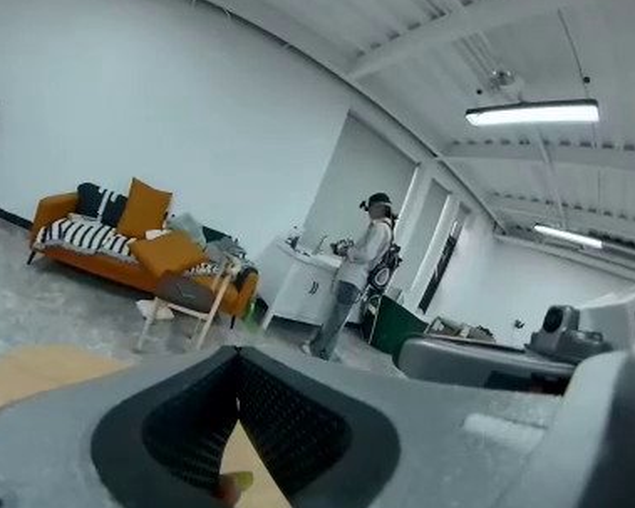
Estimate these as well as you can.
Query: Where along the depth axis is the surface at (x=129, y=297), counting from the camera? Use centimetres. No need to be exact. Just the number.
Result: 157
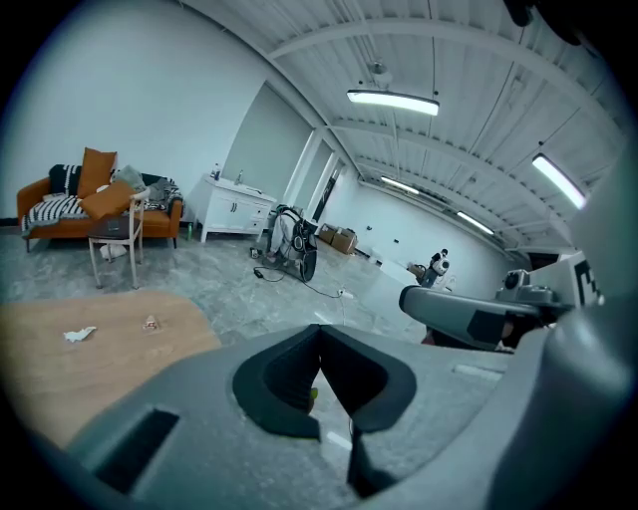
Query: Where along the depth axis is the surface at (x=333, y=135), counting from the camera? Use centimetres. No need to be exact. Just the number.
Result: 328
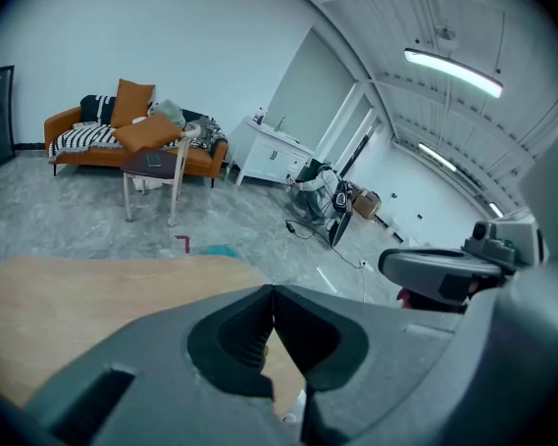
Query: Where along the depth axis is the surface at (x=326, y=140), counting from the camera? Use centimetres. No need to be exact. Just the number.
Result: 281
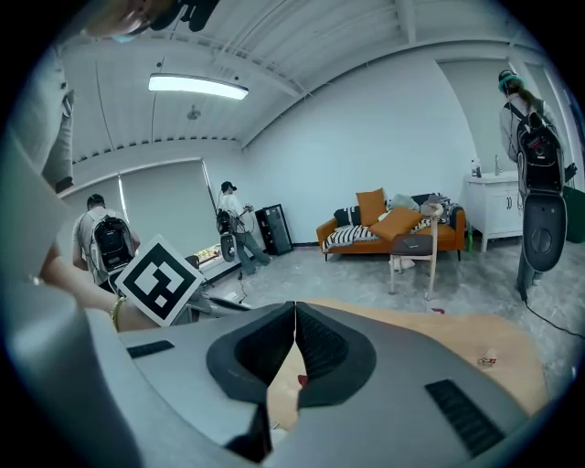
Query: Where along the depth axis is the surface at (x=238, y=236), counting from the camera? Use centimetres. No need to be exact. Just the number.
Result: 224
